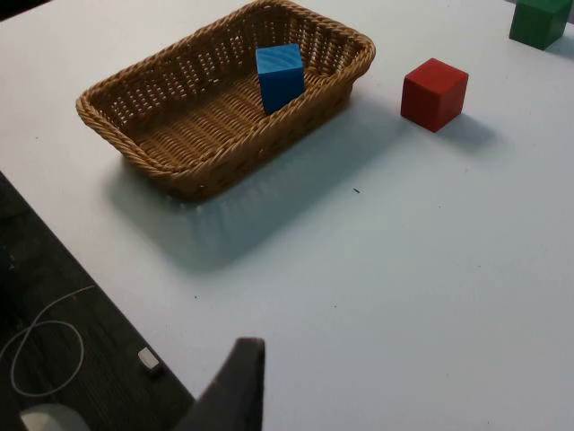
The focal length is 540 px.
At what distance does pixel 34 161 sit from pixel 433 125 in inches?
17.59

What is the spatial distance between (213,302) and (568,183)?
359 millimetres

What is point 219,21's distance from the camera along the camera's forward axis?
2.185 feet

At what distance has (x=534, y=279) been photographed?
464 mm

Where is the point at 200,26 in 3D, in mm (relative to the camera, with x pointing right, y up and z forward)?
(-125, 299, 803)

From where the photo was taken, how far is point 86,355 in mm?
1366

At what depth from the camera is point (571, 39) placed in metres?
0.705

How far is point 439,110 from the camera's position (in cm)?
58.3

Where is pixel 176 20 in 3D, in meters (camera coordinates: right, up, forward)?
(-0.163, 0.315, 0.821)

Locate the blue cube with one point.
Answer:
[281,77]

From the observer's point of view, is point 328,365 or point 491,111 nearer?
point 328,365

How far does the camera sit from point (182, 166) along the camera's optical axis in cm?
49.7

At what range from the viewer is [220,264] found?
1.646 ft

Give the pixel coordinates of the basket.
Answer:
(117, 125)

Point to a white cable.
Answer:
(79, 347)

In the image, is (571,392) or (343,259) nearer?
(571,392)

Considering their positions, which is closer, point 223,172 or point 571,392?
point 571,392

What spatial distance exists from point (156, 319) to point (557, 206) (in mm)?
381

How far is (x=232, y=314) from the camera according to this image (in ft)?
1.521

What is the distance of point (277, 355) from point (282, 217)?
0.493 ft
